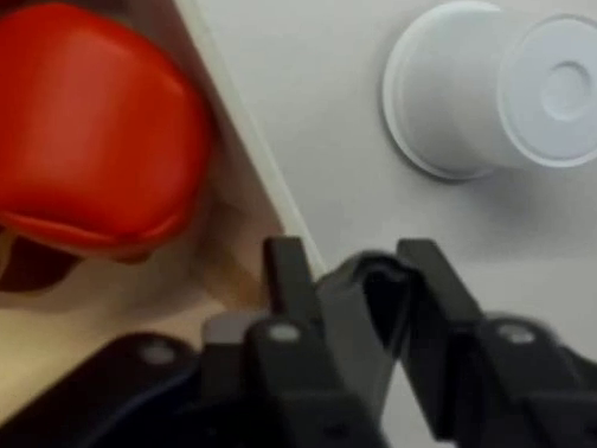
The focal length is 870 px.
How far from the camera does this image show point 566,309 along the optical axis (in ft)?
0.914

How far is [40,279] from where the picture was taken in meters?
0.210

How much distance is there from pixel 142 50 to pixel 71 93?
1.7 centimetres

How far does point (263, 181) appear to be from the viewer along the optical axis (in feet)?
0.583

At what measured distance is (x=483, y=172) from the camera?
25.3cm

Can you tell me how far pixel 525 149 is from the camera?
0.212 metres

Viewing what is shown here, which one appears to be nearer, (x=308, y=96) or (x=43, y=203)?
(x=43, y=203)

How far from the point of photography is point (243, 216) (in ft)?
0.643

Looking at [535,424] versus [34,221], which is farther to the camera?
[34,221]

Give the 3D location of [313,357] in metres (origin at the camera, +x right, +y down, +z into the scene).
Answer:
(0.002, 0.019, 0.123)

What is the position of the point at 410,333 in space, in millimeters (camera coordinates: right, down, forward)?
(20, 20, 162)

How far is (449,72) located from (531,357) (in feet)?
0.369

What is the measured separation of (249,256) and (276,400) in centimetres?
9.7

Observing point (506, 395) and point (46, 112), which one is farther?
point (46, 112)

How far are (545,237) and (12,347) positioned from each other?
15.9 centimetres

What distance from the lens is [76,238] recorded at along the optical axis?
0.547ft

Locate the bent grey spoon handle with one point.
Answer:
(359, 320)

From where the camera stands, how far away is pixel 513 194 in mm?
267
